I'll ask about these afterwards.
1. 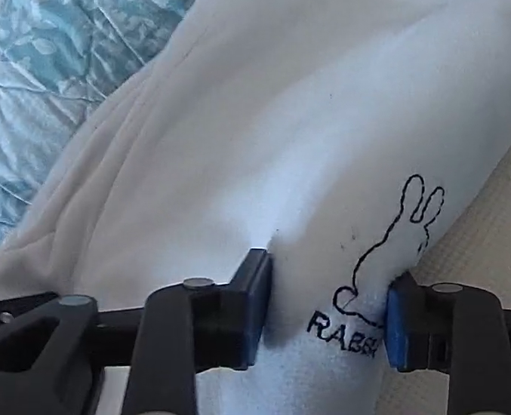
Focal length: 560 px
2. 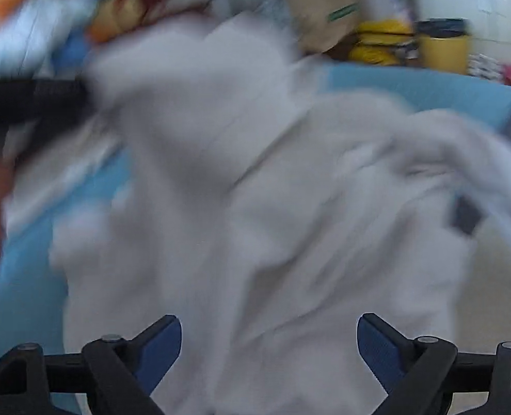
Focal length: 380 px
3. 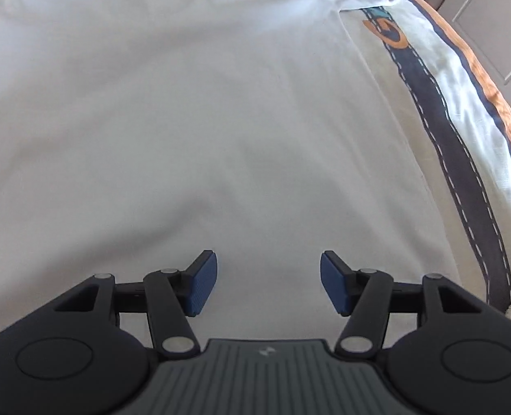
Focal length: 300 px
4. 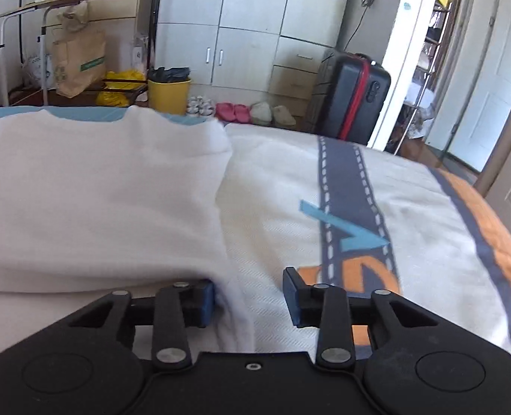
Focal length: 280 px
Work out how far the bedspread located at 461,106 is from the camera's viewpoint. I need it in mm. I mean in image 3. 335 millimeters
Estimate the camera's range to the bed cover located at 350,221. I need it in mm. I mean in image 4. 236 millimeters
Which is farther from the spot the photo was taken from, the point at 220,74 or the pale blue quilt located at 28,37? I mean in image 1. the pale blue quilt located at 28,37
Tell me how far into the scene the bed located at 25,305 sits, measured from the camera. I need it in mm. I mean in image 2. 371 millimeters
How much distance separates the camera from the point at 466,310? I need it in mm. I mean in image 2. 211 millimeters
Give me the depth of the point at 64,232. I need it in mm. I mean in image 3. 177 millimeters
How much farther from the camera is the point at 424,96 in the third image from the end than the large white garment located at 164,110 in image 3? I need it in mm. 254 millimeters
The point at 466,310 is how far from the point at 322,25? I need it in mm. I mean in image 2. 1607 millimeters
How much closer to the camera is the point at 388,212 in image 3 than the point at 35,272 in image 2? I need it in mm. 190 millimeters
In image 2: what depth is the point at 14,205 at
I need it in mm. 597 millimeters
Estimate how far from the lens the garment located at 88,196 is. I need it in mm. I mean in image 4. 174 millimeters
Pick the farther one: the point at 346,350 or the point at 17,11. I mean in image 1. the point at 17,11
